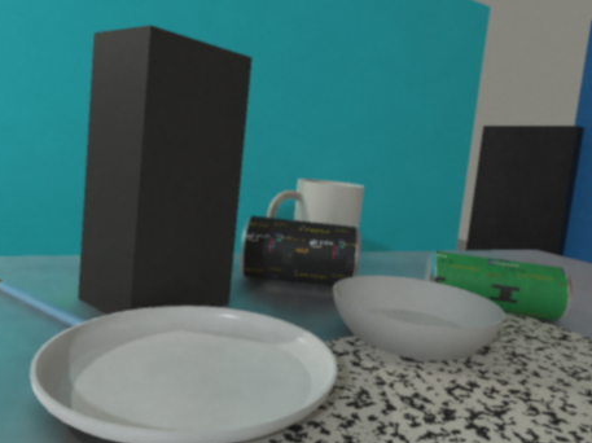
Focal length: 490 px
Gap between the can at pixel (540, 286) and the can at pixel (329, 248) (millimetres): 71 mm
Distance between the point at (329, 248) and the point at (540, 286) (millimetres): 206 mm
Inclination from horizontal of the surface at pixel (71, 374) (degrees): 1°
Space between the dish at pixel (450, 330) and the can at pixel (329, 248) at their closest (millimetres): 39 mm
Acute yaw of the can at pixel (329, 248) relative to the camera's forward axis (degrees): 89°
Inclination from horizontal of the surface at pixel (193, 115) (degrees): 90°
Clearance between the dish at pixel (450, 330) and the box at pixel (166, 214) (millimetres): 90 mm
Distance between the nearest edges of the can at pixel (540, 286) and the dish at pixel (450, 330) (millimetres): 20 mm
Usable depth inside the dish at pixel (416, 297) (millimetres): 27 mm
